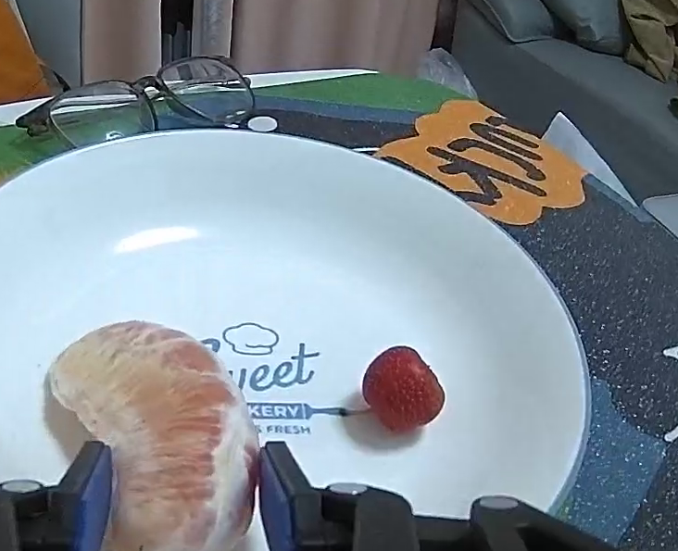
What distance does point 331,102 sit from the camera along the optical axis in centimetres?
41.6

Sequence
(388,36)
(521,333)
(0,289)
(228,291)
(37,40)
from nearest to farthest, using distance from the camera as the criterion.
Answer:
(0,289)
(521,333)
(228,291)
(37,40)
(388,36)

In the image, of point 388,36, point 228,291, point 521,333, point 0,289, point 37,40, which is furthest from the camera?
point 388,36

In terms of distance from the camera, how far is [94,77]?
142.7 centimetres

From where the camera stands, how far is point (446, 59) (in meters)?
1.967

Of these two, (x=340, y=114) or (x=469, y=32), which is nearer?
(x=340, y=114)

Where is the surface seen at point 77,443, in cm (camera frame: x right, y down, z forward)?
(-6.9, 4.6, 17.2)

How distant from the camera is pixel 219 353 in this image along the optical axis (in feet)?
0.725

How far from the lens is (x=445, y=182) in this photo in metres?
0.359

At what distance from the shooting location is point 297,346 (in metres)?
0.232

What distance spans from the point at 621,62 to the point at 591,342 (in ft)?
5.784

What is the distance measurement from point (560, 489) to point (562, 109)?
1687 mm

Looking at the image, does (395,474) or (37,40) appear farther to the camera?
(37,40)

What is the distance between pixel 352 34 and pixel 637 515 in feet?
5.724

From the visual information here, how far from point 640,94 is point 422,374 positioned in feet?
5.479

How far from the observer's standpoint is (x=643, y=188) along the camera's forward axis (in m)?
1.510

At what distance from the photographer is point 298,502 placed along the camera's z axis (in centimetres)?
11.2

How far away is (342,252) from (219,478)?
136mm

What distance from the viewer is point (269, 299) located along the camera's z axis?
9.66 inches

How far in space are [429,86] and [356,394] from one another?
1.007ft

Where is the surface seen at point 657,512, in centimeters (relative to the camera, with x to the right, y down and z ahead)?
(11.4, 7.9, 21.1)

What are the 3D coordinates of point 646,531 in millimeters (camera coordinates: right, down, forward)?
(107, 82, 204)

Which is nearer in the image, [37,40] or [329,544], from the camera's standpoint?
[329,544]
